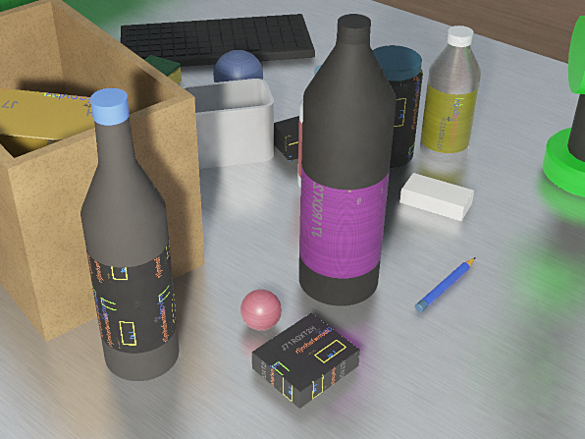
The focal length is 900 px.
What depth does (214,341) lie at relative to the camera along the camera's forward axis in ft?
3.03

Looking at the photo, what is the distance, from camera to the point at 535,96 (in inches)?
51.65

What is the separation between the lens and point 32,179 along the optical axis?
0.80 metres

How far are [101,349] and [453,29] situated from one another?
56.6 cm

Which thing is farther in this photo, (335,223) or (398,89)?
(398,89)

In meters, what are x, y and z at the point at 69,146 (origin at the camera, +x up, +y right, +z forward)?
(0.067, -0.205, 0.812)

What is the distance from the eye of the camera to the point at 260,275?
3.292 ft

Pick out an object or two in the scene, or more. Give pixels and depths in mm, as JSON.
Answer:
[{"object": "ball", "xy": [260, 309], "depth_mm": 909}, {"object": "box", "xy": [437, 196], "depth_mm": 1086}, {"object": "bin", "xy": [234, 127], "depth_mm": 1134}, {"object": "keyboard", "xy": [221, 38], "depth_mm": 1417}]

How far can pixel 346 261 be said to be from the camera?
929mm

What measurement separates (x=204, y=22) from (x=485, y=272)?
0.68m

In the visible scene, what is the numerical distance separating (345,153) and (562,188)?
1.326 ft

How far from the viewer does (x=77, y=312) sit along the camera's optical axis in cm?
92.5

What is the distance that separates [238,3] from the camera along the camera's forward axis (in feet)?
5.08

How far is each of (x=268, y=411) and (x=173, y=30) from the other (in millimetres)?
778

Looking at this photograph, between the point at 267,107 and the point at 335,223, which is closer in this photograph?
the point at 335,223

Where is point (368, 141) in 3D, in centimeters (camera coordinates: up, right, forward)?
(7.2, 7.1, 84.1)

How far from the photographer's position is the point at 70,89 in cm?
110.9
